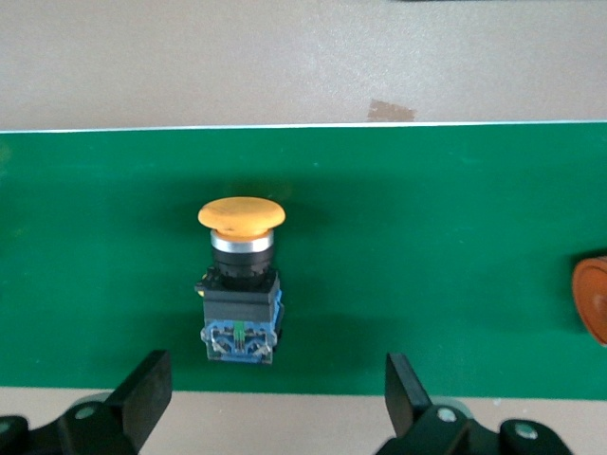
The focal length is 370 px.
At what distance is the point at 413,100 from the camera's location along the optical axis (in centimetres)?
23.1

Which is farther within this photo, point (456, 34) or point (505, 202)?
point (456, 34)

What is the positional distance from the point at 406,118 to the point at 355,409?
8.81 inches

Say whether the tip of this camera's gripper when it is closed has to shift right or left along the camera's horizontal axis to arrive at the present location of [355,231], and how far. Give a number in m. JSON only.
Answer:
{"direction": "right", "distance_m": 0.035}

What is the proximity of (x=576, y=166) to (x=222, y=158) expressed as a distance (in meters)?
0.167

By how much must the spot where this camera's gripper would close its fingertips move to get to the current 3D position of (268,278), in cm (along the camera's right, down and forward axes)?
(-0.7, -3.6, 1.3)

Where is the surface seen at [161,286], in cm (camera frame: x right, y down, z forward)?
(-7.8, 3.1, 19.7)

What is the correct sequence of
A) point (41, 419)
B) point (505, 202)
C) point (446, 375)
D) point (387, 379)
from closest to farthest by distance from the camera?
point (387, 379)
point (505, 202)
point (446, 375)
point (41, 419)

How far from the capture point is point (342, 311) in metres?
0.194

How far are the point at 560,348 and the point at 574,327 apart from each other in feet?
0.044

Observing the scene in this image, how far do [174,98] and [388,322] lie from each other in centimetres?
19.3

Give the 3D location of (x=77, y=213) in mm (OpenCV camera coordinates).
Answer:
(-118, -8, 188)

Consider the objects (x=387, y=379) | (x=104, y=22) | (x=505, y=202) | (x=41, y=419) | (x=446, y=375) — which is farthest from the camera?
(x=41, y=419)

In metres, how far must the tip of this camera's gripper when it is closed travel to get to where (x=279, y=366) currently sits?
0.045

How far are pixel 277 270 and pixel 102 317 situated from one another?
0.104m

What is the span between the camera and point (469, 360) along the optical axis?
197mm

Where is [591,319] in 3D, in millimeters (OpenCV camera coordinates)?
(139, 44, 176)

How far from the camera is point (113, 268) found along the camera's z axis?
0.196 metres

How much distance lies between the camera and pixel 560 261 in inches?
7.14

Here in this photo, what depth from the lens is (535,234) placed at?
17.9cm

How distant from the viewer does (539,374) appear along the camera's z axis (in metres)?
0.197

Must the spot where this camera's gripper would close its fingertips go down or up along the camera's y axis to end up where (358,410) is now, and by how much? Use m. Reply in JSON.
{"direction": "down", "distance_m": 0.085}

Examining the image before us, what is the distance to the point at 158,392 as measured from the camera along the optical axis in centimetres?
13.8

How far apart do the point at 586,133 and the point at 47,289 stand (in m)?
0.284

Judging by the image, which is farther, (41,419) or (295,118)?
(41,419)

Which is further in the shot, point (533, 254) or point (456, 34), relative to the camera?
point (456, 34)

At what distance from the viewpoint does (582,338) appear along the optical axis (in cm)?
19.1
